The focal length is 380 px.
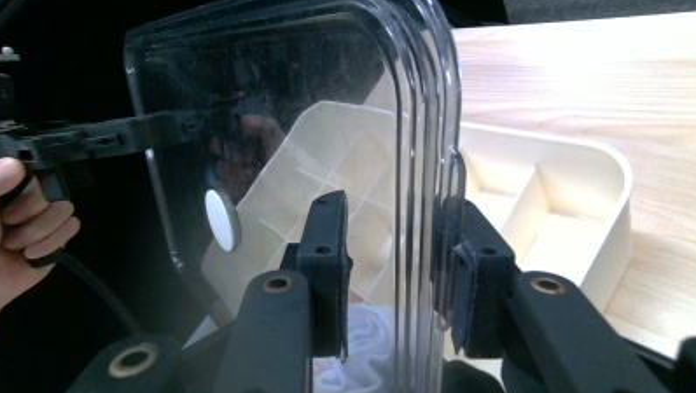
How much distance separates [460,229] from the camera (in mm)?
85

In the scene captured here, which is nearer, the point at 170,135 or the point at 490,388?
the point at 490,388

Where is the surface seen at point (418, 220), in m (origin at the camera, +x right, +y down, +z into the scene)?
(0.016, 0.005, 0.085)

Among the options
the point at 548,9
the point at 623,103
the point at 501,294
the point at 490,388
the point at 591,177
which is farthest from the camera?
the point at 548,9

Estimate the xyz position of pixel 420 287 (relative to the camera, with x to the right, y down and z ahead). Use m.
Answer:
(0.017, 0.021, 0.089)

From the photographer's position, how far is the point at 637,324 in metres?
0.198

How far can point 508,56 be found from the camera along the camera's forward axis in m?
0.359

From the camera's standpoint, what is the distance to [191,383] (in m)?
0.061

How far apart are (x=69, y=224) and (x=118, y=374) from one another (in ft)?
1.030

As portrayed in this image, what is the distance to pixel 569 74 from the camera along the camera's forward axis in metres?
0.306

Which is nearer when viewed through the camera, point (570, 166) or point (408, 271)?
point (408, 271)

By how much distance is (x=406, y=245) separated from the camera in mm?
87

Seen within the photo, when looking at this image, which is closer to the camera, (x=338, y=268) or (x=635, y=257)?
(x=338, y=268)

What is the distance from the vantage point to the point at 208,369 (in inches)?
2.49

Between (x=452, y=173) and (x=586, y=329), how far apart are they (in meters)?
0.039

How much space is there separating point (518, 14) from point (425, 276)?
1.558m

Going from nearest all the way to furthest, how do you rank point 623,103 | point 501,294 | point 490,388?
point 501,294
point 490,388
point 623,103

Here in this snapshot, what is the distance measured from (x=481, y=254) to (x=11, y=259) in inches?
14.08

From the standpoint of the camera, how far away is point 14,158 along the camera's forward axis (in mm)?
248

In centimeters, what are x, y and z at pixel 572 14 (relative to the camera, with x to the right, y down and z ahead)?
(71.8, -58.1, 119.2)

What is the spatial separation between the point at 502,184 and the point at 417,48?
0.726 ft

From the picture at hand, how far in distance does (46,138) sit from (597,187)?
13.44 inches

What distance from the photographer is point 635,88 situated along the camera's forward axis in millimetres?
265
